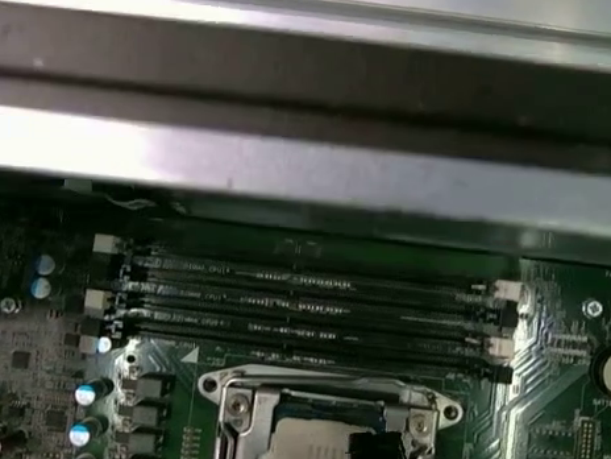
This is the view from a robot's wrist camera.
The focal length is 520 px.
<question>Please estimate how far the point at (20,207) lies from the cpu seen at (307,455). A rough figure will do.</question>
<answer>15 cm</answer>
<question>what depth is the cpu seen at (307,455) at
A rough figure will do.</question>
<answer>19 cm</answer>
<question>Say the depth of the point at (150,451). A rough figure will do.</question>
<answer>20 cm</answer>
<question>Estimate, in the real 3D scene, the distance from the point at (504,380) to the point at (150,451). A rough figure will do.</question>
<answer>14 cm</answer>
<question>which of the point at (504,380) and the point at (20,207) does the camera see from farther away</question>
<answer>the point at (20,207)</answer>
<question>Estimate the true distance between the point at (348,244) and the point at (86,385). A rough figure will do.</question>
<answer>11 cm</answer>
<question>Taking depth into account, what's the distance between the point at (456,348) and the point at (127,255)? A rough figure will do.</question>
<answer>13 cm</answer>
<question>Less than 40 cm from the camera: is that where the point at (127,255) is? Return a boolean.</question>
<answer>true</answer>
